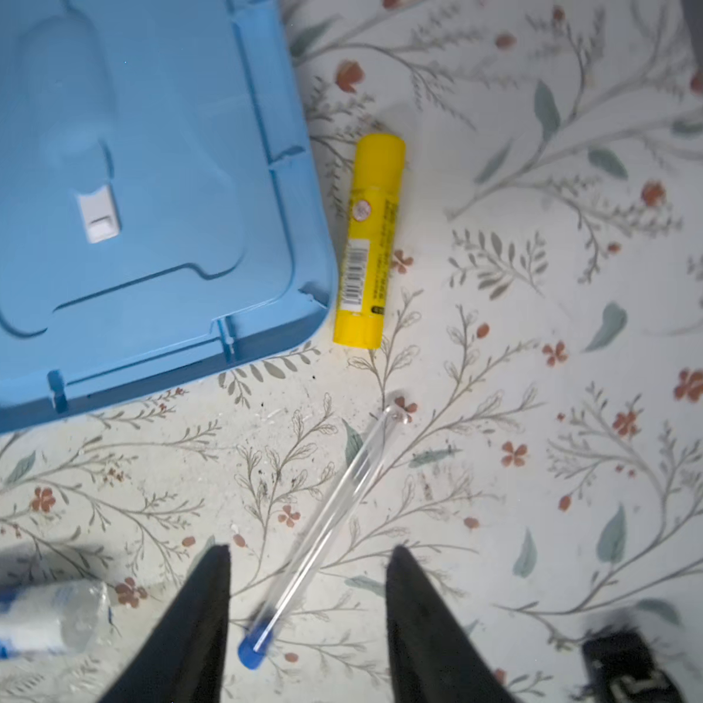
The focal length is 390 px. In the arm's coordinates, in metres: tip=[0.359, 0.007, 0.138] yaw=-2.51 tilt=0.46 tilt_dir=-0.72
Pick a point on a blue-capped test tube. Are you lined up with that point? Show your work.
Blue-capped test tube: pixel (331, 517)
Spot straight below the gripper: (328, 433)
Offset right in the image: about 0.002 m
Offset up in the image: about -0.046 m
Image right, in the arm's axes = (cos(yaw), sin(yaw)) = (cos(-2.51), sin(-2.51)) = (-0.807, -0.590)
Image up, in the arm's axes = (-sin(yaw), cos(yaw)) = (0.590, -0.807)
Move = offset right * image right + offset up * image up = 0.002 * (-0.807, -0.590) + (-0.046) * (0.590, -0.807) = (-0.029, 0.036) m
Target = tip + move = (0.359, 0.007) + (-0.029, 0.036) = (0.330, 0.043) m
Length of the move = sqrt((-0.029)^2 + 0.036^2) = 0.046 m
Lined up (within 0.02 m)? 0.046 >= 0.02, so no
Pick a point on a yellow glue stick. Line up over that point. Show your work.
Yellow glue stick: pixel (371, 243)
Spot straight below the gripper: (328, 433)
Offset right in the image: about 0.022 m
Offset up in the image: about 0.092 m
Image right, in the arm's axes = (cos(yaw), sin(yaw)) = (cos(-2.51), sin(-2.51)) = (-0.807, -0.590)
Image up, in the arm's axes = (-sin(yaw), cos(yaw)) = (0.590, -0.807)
Move = offset right * image right + offset up * image up = 0.022 * (-0.807, -0.590) + 0.092 * (0.590, -0.807) = (0.037, -0.087) m
Target = tip + move = (0.359, 0.007) + (0.037, -0.087) = (0.396, -0.080) m
Length of the move = sqrt(0.037^2 + (-0.087)^2) = 0.095 m
Lined up to begin with (within 0.02 m)? 0.095 >= 0.02, so no
